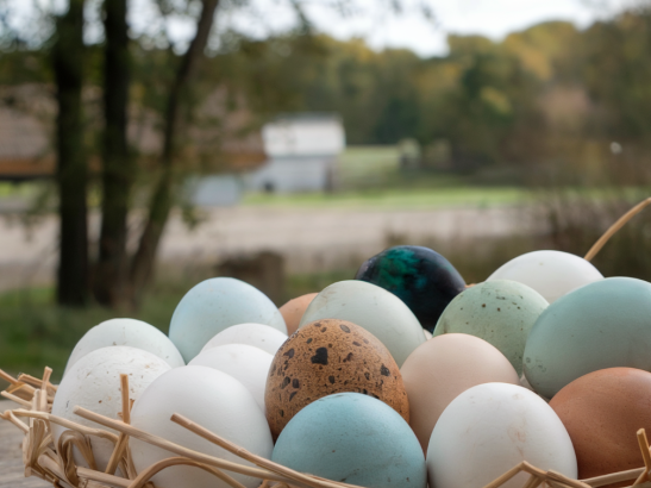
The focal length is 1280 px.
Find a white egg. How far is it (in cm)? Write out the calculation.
Pixel: (494, 443)
Opposite edges: (429, 464), (561, 423)
Span in pixels = √((561 − 429)² + (464 − 423)²) = 138 px
True span ≈ 4.6 cm
Depth = focal length × true span ÷ span in pixels = 1280 × 4.6 ÷ 138 = 42.7 cm
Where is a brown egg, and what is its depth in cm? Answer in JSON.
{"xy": [620, 418], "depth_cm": 43.5}
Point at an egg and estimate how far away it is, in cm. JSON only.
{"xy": [603, 333], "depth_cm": 47.9}
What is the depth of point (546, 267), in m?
0.58
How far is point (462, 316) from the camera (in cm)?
52.4
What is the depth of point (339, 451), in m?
0.41
